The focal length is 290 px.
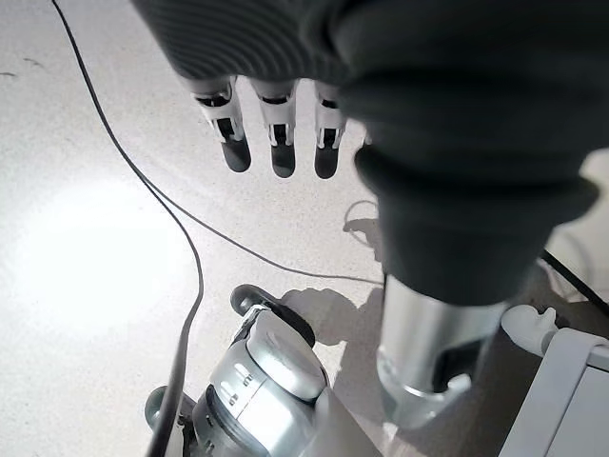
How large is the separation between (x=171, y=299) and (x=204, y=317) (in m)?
0.07

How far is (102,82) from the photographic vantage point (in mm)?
538

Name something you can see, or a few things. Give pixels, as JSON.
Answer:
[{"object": "cable", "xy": [199, 269]}]

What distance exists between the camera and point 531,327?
60.5 centimetres

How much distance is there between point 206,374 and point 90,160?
1.433ft

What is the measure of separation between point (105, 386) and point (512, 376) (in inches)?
31.52

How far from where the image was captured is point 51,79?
1.744 ft

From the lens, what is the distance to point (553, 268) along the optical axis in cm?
67.9

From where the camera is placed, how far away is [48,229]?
49.8cm

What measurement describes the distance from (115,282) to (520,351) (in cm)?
83.0

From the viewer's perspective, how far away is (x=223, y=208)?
0.55 m

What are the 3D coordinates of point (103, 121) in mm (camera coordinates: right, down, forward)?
(-358, -236, 536)

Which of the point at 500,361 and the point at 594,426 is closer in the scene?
the point at 594,426

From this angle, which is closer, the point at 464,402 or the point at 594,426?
the point at 594,426

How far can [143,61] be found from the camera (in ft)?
1.76

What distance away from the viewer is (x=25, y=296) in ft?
1.57

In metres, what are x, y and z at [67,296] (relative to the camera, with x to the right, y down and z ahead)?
(-0.391, 0.077, 0.493)
